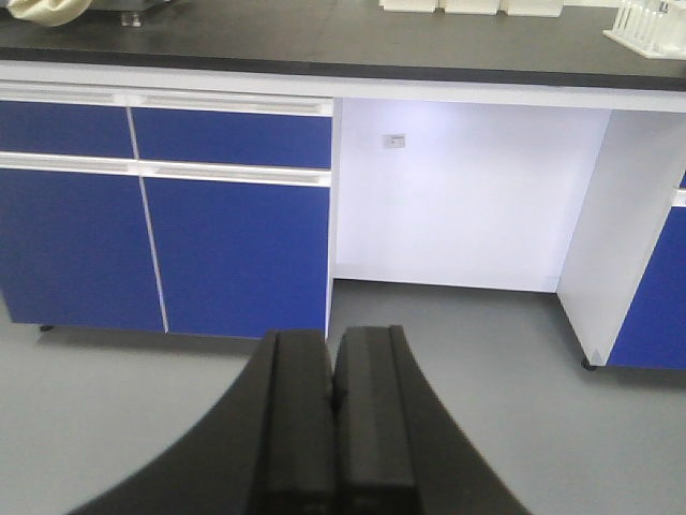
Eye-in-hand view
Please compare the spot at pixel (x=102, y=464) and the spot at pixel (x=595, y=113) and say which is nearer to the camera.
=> The spot at pixel (x=102, y=464).
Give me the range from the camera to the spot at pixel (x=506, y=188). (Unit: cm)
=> 139.1 cm.
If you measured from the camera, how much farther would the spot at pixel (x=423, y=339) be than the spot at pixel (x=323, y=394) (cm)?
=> 128.3 cm.
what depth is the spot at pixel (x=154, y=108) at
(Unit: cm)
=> 100.2 cm.
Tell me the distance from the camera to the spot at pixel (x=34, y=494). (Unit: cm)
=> 101.0 cm.
